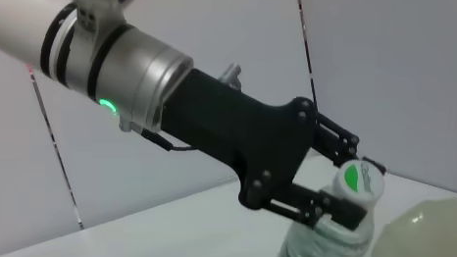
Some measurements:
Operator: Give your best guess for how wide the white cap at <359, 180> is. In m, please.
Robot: 0.034 m, roughly.
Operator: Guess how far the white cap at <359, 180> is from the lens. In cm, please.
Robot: 40.4 cm from the camera.
